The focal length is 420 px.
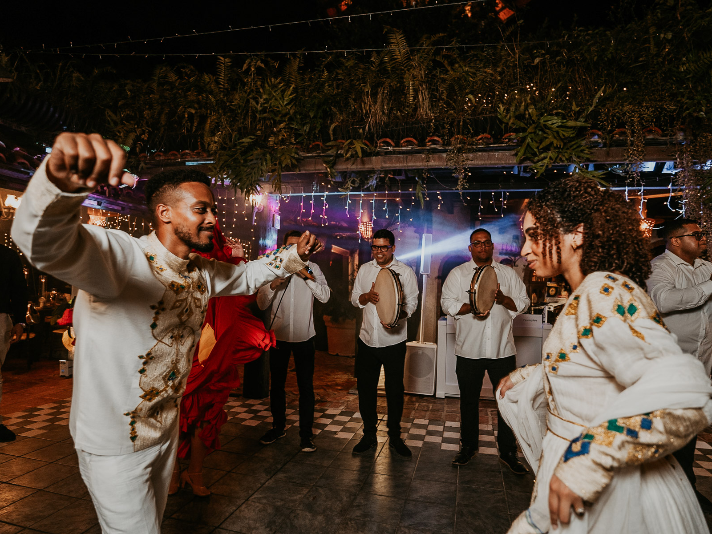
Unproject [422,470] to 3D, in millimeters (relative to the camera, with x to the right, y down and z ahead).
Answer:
(608, 1852, 3839)

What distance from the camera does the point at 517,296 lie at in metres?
4.48

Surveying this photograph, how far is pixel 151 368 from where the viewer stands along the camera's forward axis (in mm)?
1725

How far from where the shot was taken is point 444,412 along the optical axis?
222 inches

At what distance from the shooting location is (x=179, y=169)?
6.49 feet

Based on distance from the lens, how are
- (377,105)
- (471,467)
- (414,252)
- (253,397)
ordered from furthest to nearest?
(414,252) → (253,397) → (377,105) → (471,467)

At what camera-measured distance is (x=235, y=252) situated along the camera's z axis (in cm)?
382

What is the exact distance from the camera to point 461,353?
4309mm

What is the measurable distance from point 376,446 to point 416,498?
1.05m

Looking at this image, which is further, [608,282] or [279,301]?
[279,301]

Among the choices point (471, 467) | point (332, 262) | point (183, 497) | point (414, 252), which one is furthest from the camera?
point (332, 262)

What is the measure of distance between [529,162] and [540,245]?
3181 mm

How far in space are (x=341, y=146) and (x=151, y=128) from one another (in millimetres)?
2690

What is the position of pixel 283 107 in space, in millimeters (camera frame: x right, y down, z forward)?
(-832, -1837, 4902)

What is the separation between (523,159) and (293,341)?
3043mm

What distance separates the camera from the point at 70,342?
4512mm

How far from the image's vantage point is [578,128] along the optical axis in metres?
4.17

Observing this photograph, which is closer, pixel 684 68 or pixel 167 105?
pixel 684 68

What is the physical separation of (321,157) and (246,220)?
410 centimetres

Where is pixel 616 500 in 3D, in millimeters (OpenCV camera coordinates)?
(799, 718, 1278)

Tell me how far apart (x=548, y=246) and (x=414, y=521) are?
238 cm

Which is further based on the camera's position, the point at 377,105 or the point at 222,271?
the point at 377,105

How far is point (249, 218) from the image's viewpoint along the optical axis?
28.4 feet
